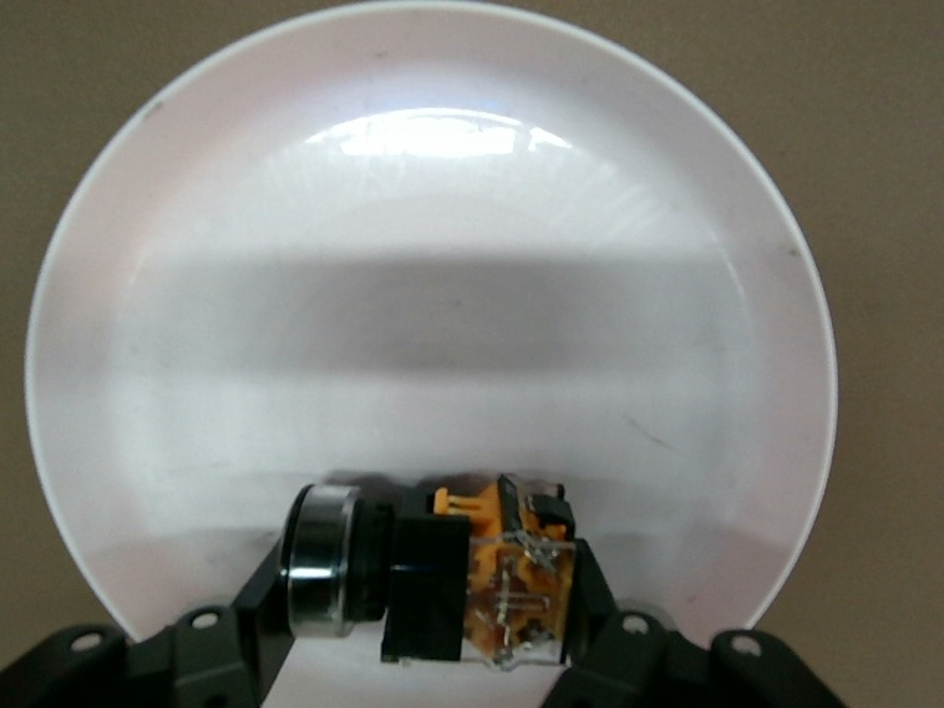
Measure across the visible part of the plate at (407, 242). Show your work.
Actual span ~ 17.3 cm
Opposite edges: (32, 316), (830, 324)
Apparent span = sqrt((830 - 32)**2 + (324 - 316)**2) = 798 px
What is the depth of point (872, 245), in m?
0.14
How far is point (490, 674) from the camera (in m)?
0.16
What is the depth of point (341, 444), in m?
0.15
